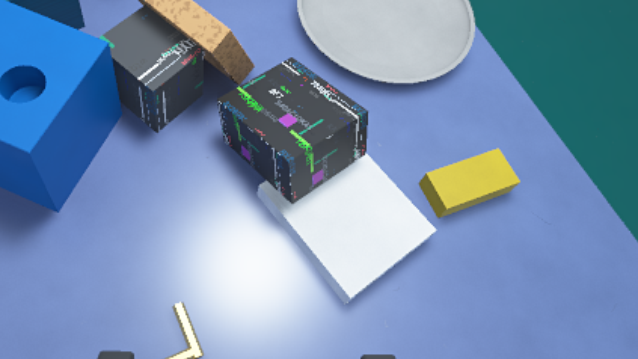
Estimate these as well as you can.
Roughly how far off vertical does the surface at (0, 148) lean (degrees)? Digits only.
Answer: 1
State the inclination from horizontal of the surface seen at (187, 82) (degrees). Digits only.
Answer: 90
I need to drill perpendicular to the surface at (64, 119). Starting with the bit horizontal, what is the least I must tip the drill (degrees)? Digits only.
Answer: 1
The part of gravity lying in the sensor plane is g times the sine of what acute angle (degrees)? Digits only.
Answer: 29
